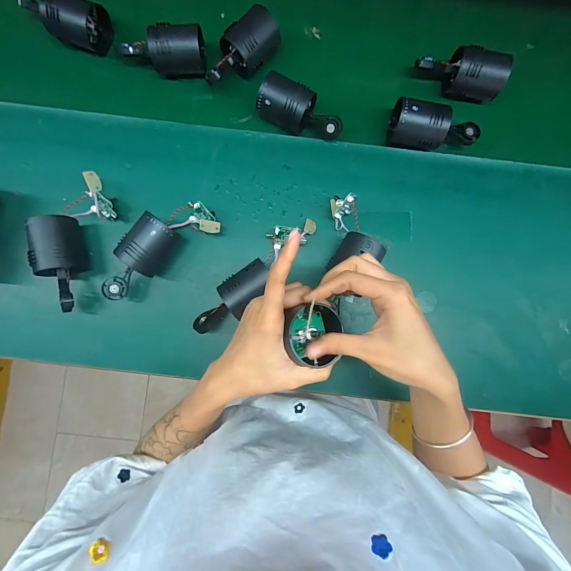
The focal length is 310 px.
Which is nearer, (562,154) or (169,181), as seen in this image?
(169,181)

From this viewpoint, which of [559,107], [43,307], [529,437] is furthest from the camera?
[529,437]

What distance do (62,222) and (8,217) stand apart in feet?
0.306

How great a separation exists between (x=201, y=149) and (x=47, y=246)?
0.228 m

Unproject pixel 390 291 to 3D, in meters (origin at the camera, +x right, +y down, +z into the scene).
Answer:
(0.082, 0.004, 0.243)

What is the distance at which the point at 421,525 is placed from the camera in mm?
227

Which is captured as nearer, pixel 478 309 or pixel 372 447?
pixel 372 447

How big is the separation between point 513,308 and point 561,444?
600 millimetres

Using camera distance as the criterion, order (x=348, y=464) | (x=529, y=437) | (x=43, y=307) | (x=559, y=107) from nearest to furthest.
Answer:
(x=348, y=464)
(x=43, y=307)
(x=559, y=107)
(x=529, y=437)

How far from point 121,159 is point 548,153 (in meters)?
0.977

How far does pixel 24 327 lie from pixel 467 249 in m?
0.605

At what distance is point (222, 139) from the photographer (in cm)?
43.0

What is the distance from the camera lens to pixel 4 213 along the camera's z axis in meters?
0.405

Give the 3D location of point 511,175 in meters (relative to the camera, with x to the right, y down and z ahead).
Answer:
(0.319, -0.155, 0.441)

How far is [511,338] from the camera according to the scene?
42.9 cm

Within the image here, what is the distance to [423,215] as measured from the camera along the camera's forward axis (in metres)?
0.431

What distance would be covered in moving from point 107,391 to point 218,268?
0.982 m

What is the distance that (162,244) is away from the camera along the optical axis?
0.379 metres

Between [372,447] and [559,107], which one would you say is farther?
[559,107]

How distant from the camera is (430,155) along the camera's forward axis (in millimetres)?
442

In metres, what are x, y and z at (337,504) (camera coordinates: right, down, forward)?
(0.039, 0.166, 0.239)

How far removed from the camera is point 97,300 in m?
0.412

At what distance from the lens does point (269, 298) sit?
25.0cm
